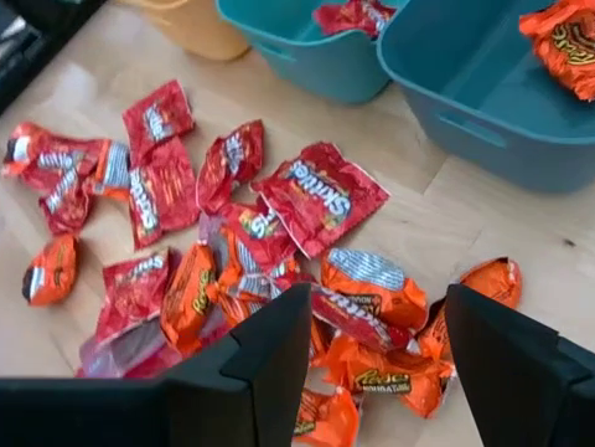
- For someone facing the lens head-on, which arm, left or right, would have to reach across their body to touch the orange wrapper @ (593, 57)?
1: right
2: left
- 1: right
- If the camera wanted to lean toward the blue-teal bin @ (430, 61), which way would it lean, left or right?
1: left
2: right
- 2: right
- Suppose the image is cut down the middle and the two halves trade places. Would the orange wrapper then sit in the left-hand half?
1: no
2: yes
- 2: yes
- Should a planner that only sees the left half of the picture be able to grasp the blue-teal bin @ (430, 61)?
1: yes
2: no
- 2: no
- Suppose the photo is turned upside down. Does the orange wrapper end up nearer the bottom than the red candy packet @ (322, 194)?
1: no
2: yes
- 2: yes
